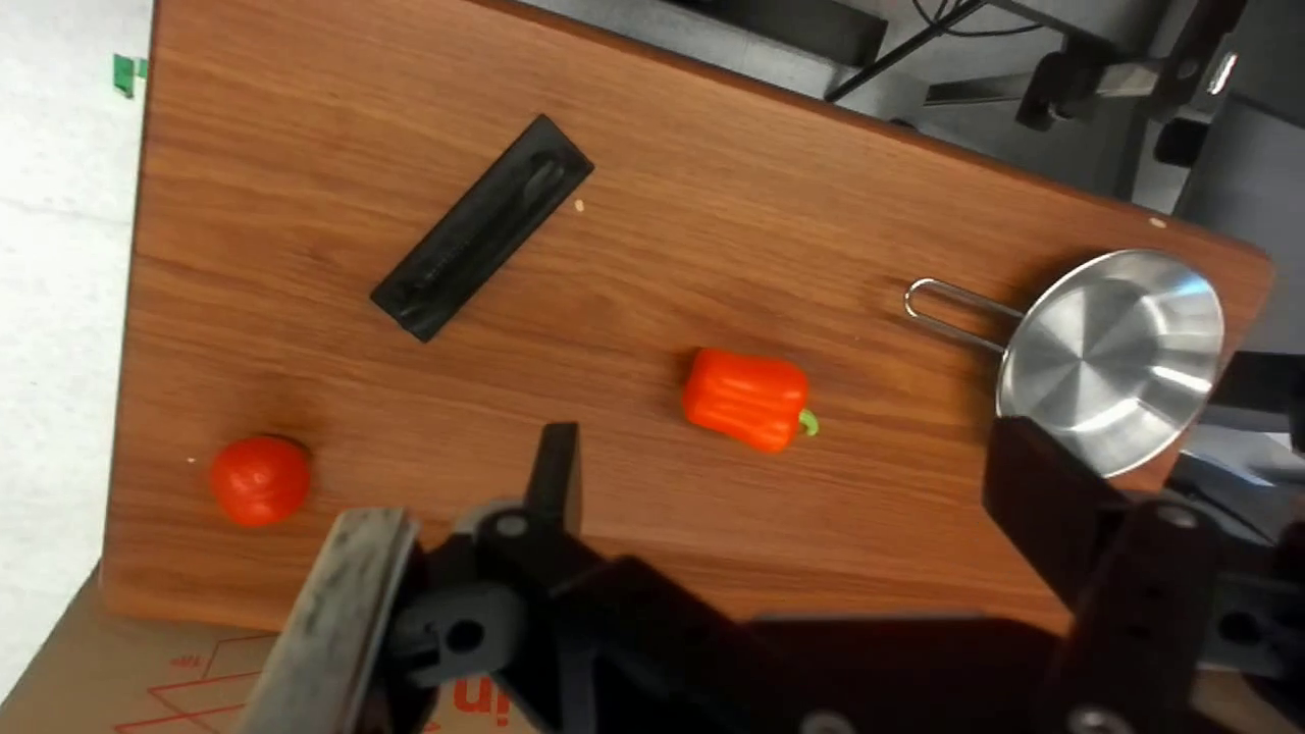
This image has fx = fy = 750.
**Camera-to-red tomato located at (260, 465) range? I need it in cm. No need to be exact. Tell me briefly.**
About 35 cm from the camera.

**camera to the metal pan located at (1116, 339) distance pls
I need it in cm. No need to be exact. Tell me briefly.**
Looks like 42 cm.

**Give your best guess for how wide the orange-red pepper located at (745, 390) is. I need it in cm. No need to be exact. Tell me briefly.**
About 4 cm across.

**Measure the orange-red pepper located at (745, 390) for me, longest side. I need it in cm. No need to be exact. Tell me briefly.**
I'd say 7 cm.

**Find the depth of the orange-red pepper located at (745, 390). I need it in cm. No need to be exact. Tell me briefly.**
Looks like 37 cm.

